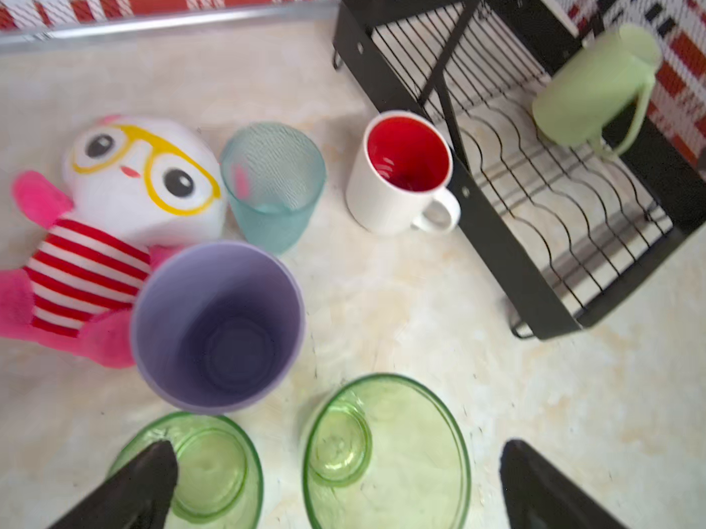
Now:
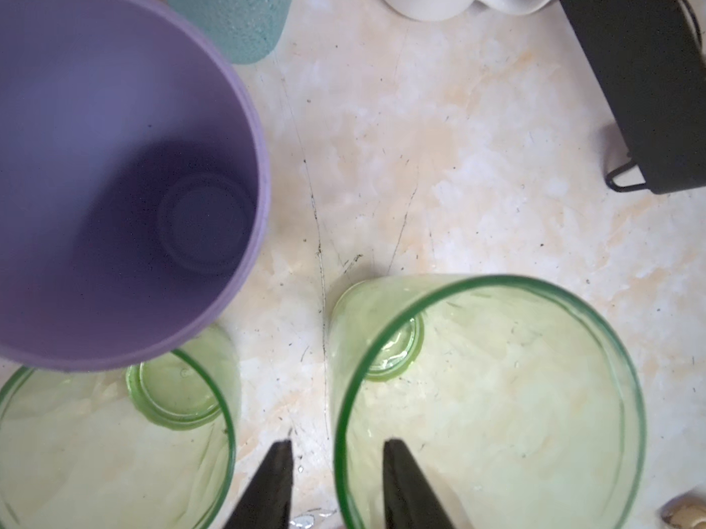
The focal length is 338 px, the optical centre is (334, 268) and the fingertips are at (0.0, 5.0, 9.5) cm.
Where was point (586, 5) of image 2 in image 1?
[472, 231]
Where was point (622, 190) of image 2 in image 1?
[524, 338]
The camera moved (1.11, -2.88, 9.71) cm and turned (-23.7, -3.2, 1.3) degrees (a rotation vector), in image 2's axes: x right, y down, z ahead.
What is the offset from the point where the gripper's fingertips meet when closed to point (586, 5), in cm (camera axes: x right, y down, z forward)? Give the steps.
Match in image 1: (472, 231)
Lens distortion: small
With the camera's turn undone = (472, 231) rotated by (23.7, 3.2, -1.3) degrees = (515, 66)
Disparity in x = 515 − 586 = -71 px
Pixels from centre = 515 − 334 = 181 px
Depth = (focal length × move right − pixels from centre × move ahead) / disparity = (338 × 1.11 − 181 × 9.71) / (-71) = (375.18 − 1757.51) / (-71) = -1382.33 / (-71) = 19.5 cm
Right of the camera ≈ 14.6 cm
Down from the camera ≈ -14.3 cm
From the fingertips = (right, down, depth) − fingertips = (14.6, -14.3, 19.5) − (0.0, 5.0, 9.5) = (14.6, -19.3, 10.0) cm
If I closed now, would that point be between the fingertips? no
